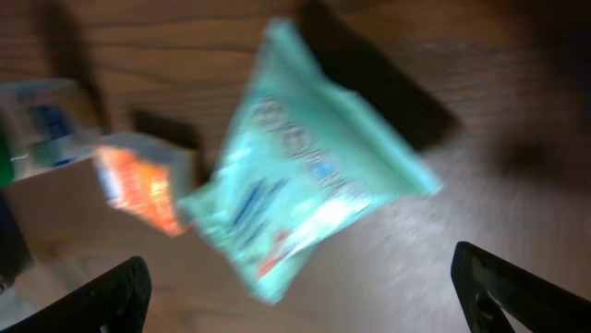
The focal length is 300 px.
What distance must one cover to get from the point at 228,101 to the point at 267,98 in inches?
2.07

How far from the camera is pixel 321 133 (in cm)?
11.4

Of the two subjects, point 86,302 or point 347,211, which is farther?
point 347,211

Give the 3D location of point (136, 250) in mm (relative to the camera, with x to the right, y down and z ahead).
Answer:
(-155, 84, 295)

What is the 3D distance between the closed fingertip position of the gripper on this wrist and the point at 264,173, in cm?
4.9

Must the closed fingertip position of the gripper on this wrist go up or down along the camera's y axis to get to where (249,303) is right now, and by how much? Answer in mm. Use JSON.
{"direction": "down", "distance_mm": 70}

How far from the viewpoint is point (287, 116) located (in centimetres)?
11.8

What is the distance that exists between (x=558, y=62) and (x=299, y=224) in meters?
0.105

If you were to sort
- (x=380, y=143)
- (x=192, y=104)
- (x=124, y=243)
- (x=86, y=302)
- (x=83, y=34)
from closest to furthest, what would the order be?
1. (x=86, y=302)
2. (x=380, y=143)
3. (x=192, y=104)
4. (x=83, y=34)
5. (x=124, y=243)

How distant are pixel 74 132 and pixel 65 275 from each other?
364mm

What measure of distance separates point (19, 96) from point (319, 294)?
234 mm

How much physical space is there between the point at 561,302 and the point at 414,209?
0.240ft

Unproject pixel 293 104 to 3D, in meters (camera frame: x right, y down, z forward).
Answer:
(0.000, -0.023, 0.116)

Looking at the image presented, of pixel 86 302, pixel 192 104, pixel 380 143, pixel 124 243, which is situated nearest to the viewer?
pixel 86 302

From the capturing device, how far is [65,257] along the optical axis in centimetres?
42.7

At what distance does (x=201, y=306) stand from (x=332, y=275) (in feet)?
0.508

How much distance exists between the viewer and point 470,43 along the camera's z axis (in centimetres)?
10.1

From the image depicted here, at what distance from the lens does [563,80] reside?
93 mm

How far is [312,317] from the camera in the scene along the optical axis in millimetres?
194

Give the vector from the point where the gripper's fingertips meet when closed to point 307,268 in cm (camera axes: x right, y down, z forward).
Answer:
(0.9, 2.8, 8.6)

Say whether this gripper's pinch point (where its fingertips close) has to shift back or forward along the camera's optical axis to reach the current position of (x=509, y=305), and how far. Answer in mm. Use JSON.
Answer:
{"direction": "back", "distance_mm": 28}

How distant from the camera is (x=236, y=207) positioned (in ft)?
0.480

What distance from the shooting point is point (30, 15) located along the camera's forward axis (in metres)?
0.243

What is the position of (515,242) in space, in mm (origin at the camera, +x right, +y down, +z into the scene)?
(87, 30, 116)

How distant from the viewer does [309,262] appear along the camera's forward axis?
178mm

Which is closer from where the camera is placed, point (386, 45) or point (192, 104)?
point (386, 45)
